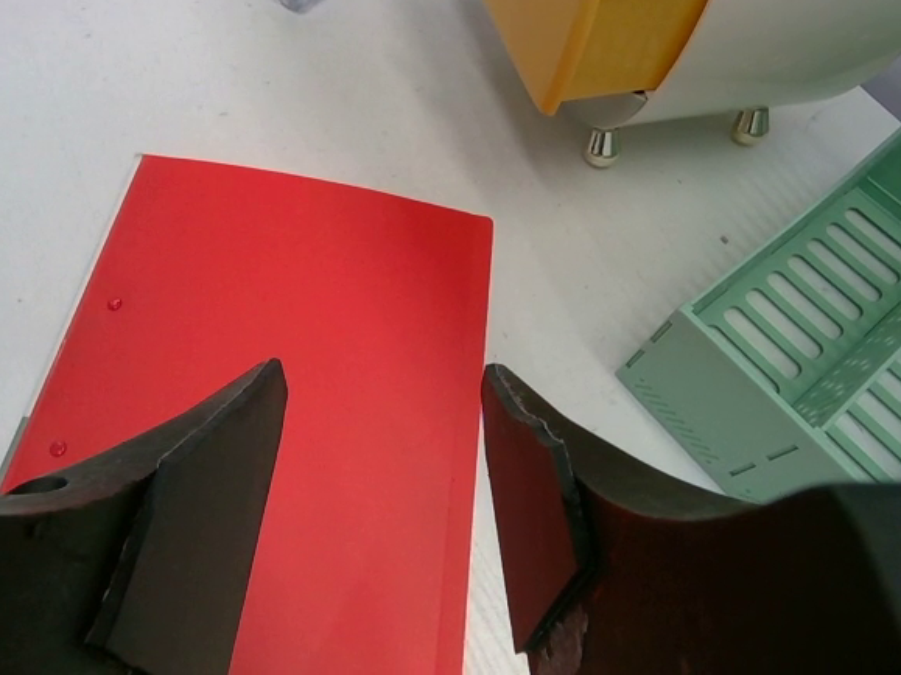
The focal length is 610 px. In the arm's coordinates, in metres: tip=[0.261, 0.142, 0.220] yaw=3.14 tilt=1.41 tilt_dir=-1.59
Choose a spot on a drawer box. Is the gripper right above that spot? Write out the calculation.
Drawer box: at (641, 6)
Where the gripper would land: (364, 528)
Offset right in the picture ≈ 0.121 m
Offset up in the picture ≈ 0.213 m
Picture right, in the arm's axes = (cos(yaw), sin(yaw)) = (cos(3.14), sin(3.14)) = (-1.000, 0.002)
Picture up, in the arm's axes = (-sin(yaw), cos(yaw)) = (-0.002, -1.000)
Move = offset right × picture right + offset up × picture up = 0.121 × (-1.000, 0.002) + 0.213 × (-0.002, -1.000) = (-0.121, -0.213) m
New position = tip + move = (0.261, 0.142) + (-0.121, -0.213) = (0.140, -0.071) m
Length of the move = √((-0.121)² + (-0.213)²) = 0.245 m
Lined up (within 0.02 m)? 0.245 ≥ 0.02, so no
